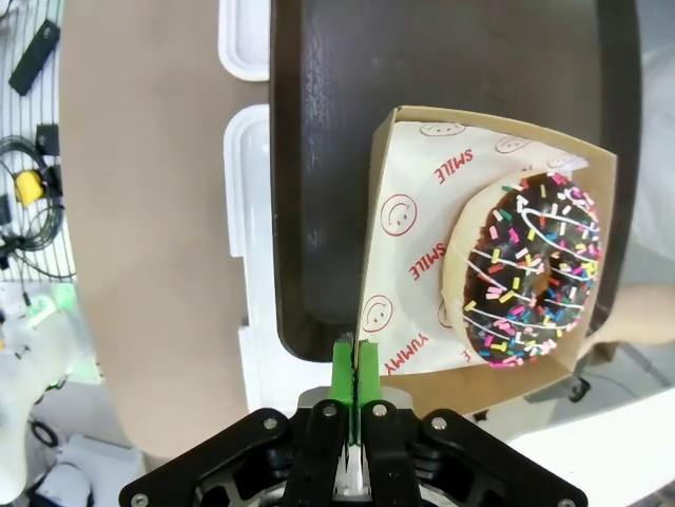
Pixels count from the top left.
1. Distance from the chocolate sprinkle donut at x=529, y=273 to the spot at pixel x=80, y=61?
1. 0.558 m
2. 0.264 m
1
2. I want the one farther from the camera, the spot at pixel x=95, y=342 or the chocolate sprinkle donut at x=529, y=273.
1. the spot at pixel x=95, y=342
2. the chocolate sprinkle donut at x=529, y=273
1
3. Identify the one closer to the camera: the spot at pixel x=75, y=136 or the spot at pixel x=412, y=491.
1. the spot at pixel x=75, y=136
2. the spot at pixel x=412, y=491
2
4. Compute the depth of the spot at pixel x=460, y=211 in camera coordinates.
1. 0.173 m
2. 0.080 m
1
5. In three-dimensional space, how far apart are the spot at pixel x=412, y=491 and the spot at pixel x=93, y=204?
1. 1.116 m
2. 0.529 m
3. 2.354 m
2
6. The spot at pixel x=80, y=61 and the spot at pixel x=15, y=144: which of them is farther from the lens?
1. the spot at pixel x=15, y=144
2. the spot at pixel x=80, y=61
1
7. Work out how far the spot at pixel x=460, y=211 is from the spot at pixel x=15, y=144.
1. 0.445 m
2. 0.755 m
2
8. How far into the scene is the spot at pixel x=93, y=204, counting from the camera?
1. 0.924 m
2. 0.448 m
3. 0.217 m
2
